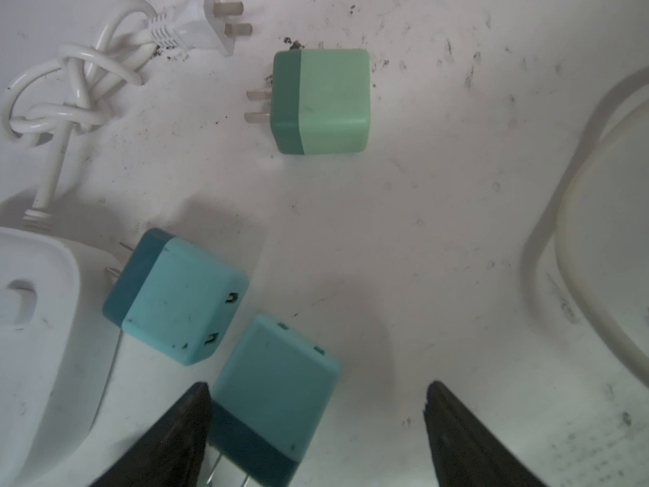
<question>For an arm entering from the right edge of the camera's view, which of the teal plug at (x=177, y=293) or the green plug at (x=318, y=119) is first in line?</question>
<answer>the green plug</answer>
<question>On a centred gripper, which side is a bumper pad against the white corded plug at (x=191, y=26) least needed, right or left?</question>
<answer>right</answer>
<question>Does moving the green plug at (x=318, y=119) a short way to the left in the image take it farther from the teal plug at (x=177, y=293)?</question>
<answer>no</answer>
<question>Panning which way, left or right, would be sensible if you want the white corded plug at (x=191, y=26) centred in the shot?</question>
<answer>left</answer>
